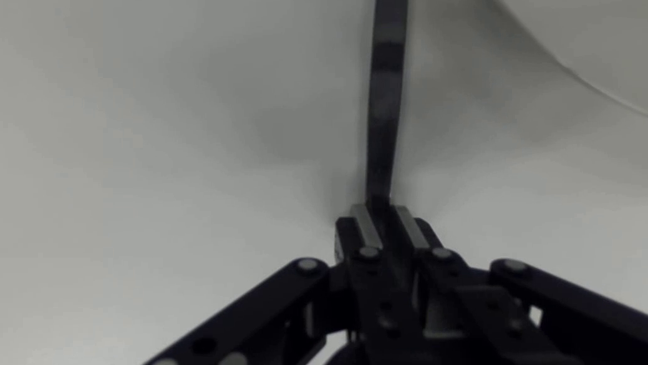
The z-distance from the camera to the knife at (386, 83) is 150 millimetres.
The actual distance between the knife at (386, 83) and the point at (109, 259) is close to 132 millimetres.
The point at (109, 259) is at a depth of 173 millimetres.
In this image, the depth of the point at (227, 236) is roughly 172 millimetres.
The estimated depth of the point at (487, 116) from the camera is 161 millimetres.
The camera sees the point at (573, 120) at a depth of 163 millimetres.
